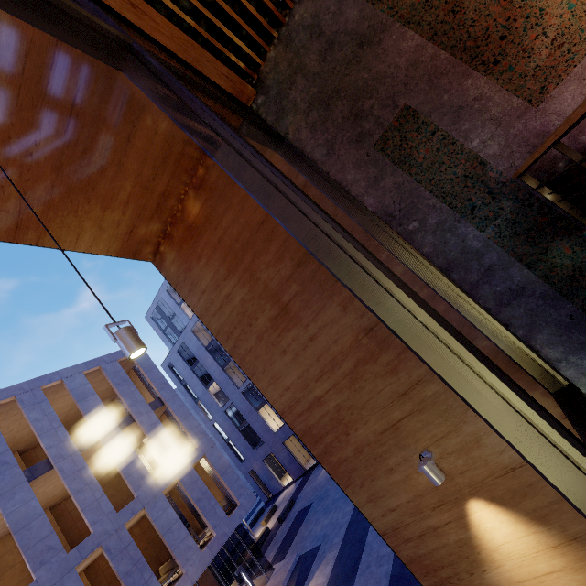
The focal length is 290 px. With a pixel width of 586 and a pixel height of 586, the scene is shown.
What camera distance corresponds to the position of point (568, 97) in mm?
2445

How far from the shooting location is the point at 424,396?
3.35 meters

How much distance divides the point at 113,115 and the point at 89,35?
2004mm

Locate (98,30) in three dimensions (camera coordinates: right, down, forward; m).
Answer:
(-1.15, -1.55, 1.73)

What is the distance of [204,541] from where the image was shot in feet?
51.0

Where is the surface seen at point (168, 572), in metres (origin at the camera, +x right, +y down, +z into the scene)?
(-5.89, 13.17, 13.80)

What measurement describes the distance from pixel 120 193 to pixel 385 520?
5.64 meters

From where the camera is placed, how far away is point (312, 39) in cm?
333

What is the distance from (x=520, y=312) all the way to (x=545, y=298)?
0.76 ft

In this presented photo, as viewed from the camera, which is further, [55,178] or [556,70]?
[55,178]

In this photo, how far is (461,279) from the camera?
3.01m

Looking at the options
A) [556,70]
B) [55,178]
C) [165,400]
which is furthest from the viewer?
[165,400]

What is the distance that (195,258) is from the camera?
4.67 metres

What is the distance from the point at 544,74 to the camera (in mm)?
2492

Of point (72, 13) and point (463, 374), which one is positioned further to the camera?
point (72, 13)

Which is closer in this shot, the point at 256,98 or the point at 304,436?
the point at 256,98

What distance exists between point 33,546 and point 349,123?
1764 cm

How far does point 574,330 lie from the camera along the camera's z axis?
104 inches

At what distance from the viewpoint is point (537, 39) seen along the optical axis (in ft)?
8.13

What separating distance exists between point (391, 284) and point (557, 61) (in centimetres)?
280

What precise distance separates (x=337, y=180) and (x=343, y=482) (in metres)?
3.98

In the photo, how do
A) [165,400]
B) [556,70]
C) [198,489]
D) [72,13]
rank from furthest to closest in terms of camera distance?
[165,400] > [198,489] > [556,70] > [72,13]

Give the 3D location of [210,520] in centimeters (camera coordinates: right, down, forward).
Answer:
(-433, 1189, 1530)
